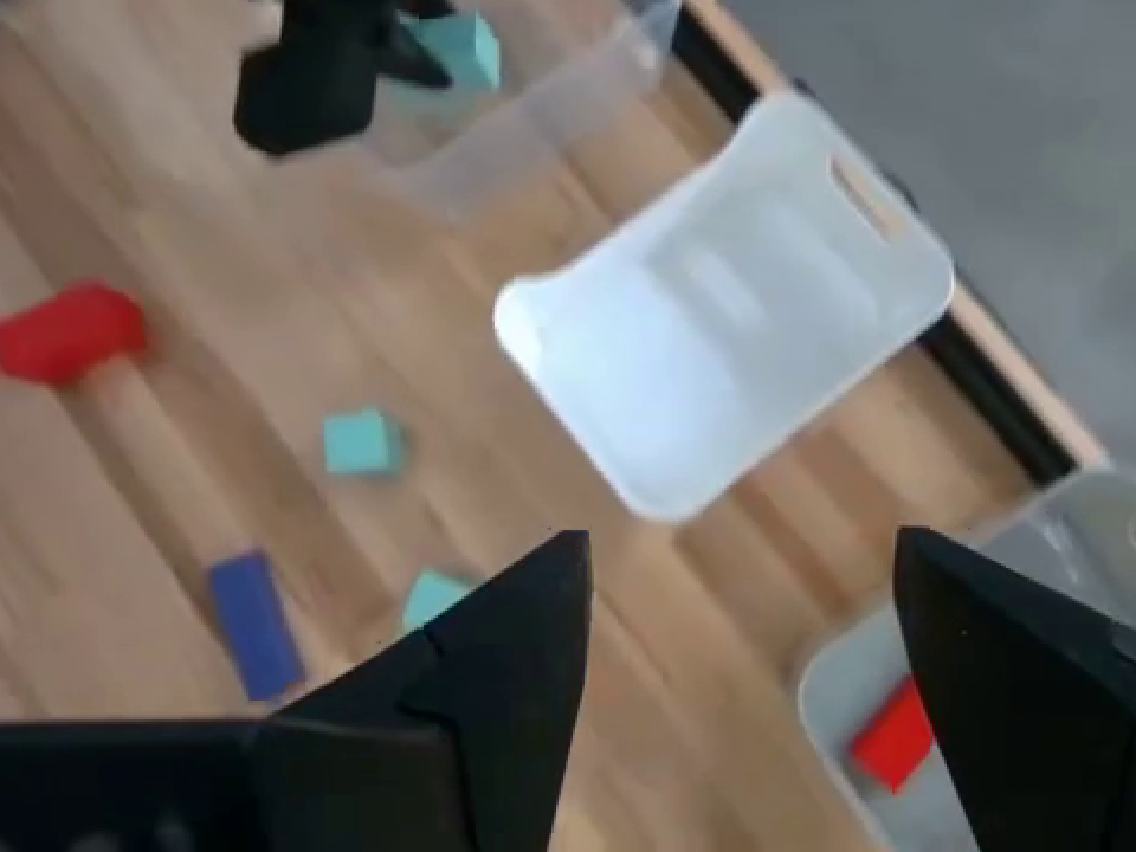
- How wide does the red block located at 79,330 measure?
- 4.1 cm.
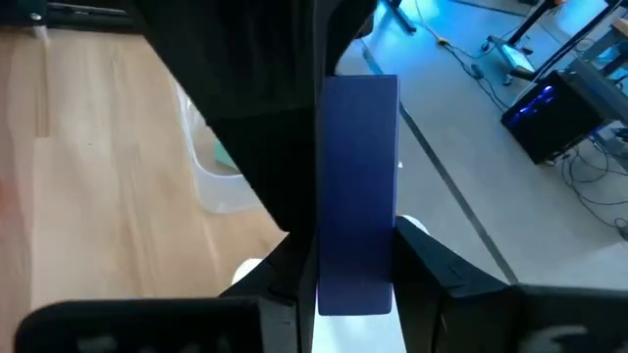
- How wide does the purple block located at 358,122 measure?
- 2.2 cm.
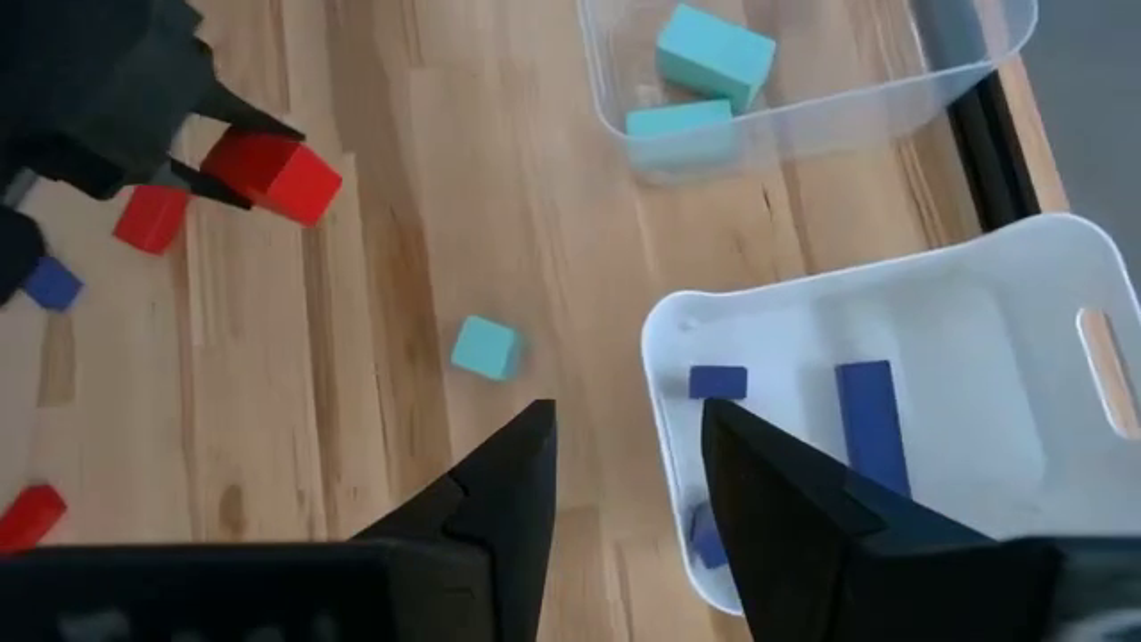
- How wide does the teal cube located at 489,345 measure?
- 3.6 cm.
